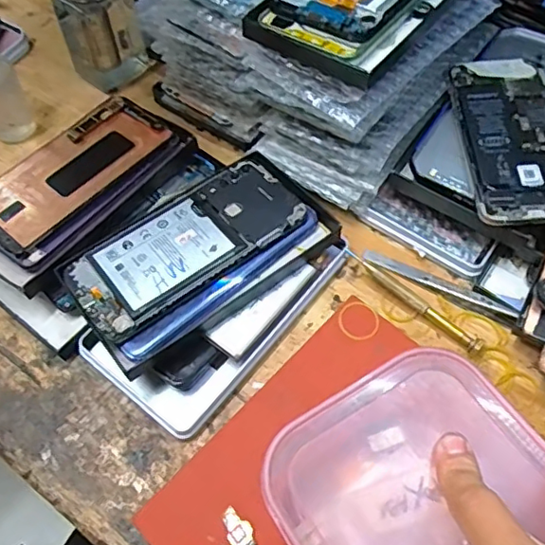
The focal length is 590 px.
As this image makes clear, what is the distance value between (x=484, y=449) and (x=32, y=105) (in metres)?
0.449

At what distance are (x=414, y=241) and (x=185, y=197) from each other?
0.549ft

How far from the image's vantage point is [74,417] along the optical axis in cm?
36.8

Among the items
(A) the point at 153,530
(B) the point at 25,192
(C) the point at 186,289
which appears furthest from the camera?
(B) the point at 25,192

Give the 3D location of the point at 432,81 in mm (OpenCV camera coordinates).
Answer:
(119, -142, 438)

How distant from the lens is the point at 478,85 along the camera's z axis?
1.427 ft

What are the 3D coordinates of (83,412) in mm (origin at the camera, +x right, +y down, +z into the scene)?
(-120, 89, 369)

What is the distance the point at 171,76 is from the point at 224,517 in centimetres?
32.6

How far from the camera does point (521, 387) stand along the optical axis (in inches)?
15.02

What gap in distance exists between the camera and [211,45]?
411 mm

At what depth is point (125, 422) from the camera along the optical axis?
0.368 metres

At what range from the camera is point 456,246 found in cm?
41.8

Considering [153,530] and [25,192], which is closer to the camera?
[153,530]

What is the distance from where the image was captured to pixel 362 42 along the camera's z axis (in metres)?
0.357

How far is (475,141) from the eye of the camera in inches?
16.02

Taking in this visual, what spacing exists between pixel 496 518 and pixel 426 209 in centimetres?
24.4

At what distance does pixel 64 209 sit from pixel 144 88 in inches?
6.42

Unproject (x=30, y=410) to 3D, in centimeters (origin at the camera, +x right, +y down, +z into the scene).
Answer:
(-15.4, 8.8, 36.9)

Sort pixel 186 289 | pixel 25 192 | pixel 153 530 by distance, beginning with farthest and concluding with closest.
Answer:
pixel 25 192
pixel 186 289
pixel 153 530

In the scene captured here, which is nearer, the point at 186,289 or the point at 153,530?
the point at 153,530

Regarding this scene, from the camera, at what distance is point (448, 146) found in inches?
16.52

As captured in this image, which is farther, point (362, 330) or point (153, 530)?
point (362, 330)

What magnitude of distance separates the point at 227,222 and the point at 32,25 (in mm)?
344
